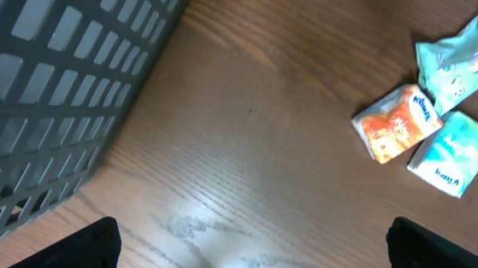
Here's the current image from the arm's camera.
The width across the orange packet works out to 0.074 meters.
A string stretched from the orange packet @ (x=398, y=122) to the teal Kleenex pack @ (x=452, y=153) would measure 0.063 meters.
